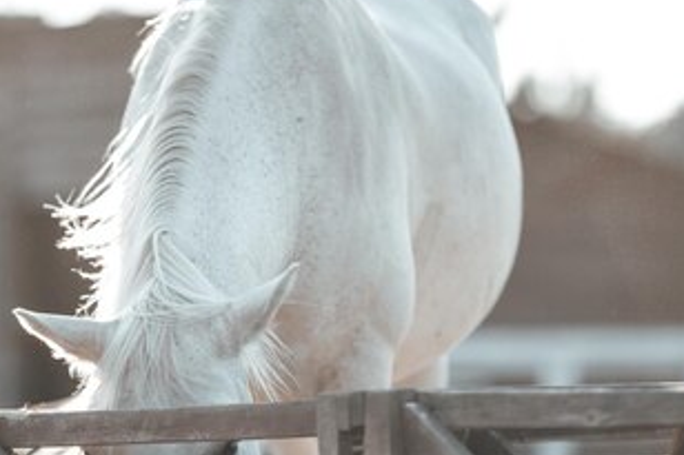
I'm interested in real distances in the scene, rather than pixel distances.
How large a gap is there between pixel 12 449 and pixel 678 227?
140ft

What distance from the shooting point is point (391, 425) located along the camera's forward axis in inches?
327

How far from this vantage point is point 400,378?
49.5ft

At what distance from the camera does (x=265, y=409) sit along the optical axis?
8.66m

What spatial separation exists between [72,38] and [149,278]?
38618 mm

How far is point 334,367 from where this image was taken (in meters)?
11.8

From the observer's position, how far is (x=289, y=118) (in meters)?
11.5

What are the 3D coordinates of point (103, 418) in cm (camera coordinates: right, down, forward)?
(-56, 45, 904)

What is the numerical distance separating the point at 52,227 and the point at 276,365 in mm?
39022

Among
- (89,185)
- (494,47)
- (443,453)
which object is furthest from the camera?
(494,47)

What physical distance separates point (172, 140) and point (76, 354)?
124cm

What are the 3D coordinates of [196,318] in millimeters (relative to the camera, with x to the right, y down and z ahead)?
(-356, 223, 9400)

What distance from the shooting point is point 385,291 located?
11.9 metres

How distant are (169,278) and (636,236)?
136ft

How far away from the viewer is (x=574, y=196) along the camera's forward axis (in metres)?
49.8

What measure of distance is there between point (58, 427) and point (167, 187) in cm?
126

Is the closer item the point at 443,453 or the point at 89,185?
the point at 443,453

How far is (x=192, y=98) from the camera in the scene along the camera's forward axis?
10.9 metres

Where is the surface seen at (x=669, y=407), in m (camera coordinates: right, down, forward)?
(0.65, 0.36, 7.66)

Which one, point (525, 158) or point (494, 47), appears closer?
point (494, 47)

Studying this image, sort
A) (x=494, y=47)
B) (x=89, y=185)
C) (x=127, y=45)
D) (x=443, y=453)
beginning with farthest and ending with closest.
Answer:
(x=127, y=45)
(x=494, y=47)
(x=89, y=185)
(x=443, y=453)

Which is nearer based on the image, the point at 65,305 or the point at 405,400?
the point at 405,400

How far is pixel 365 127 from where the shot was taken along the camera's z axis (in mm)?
12162
